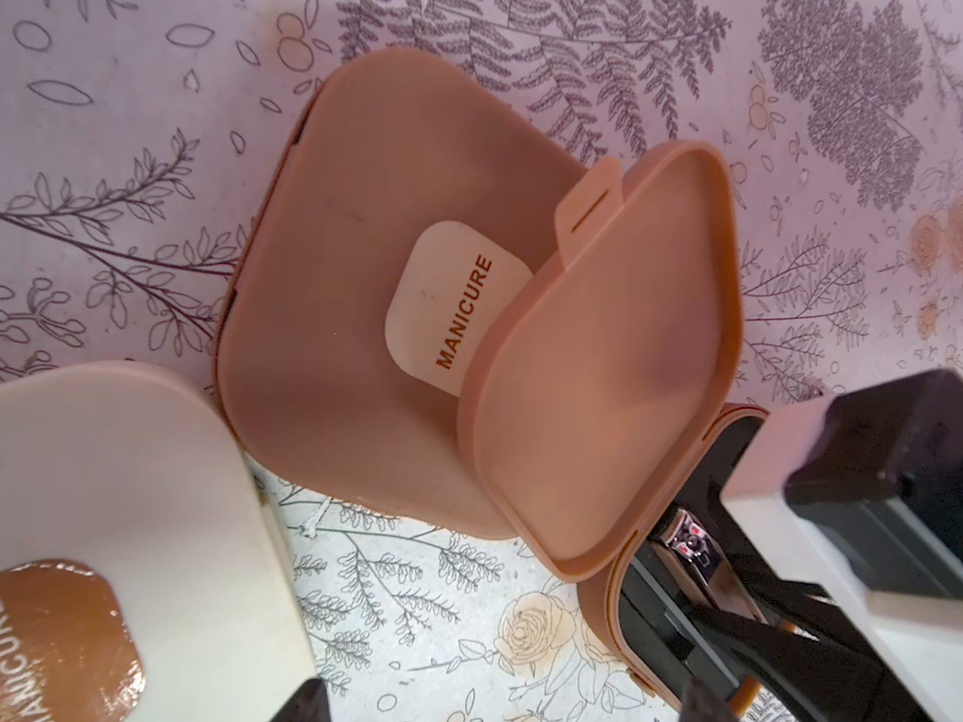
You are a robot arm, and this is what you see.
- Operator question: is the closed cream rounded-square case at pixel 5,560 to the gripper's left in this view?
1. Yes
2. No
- 1
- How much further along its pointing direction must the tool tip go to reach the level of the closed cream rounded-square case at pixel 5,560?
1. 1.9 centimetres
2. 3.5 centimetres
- 1
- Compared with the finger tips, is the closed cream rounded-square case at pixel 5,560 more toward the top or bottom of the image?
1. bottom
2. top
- 2
